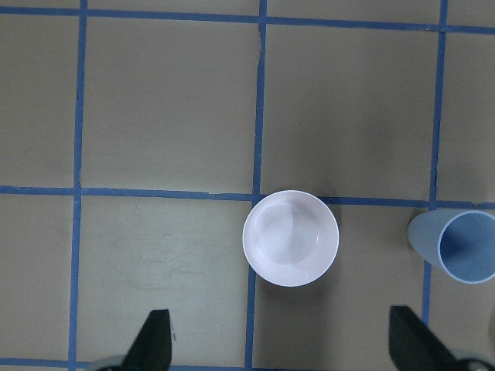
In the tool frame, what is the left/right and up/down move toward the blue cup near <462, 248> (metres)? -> It's 0.251 metres right and 0.051 metres down.
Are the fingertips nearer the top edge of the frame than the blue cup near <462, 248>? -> No.
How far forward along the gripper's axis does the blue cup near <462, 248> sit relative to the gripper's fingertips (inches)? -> Something like 11.2 inches.
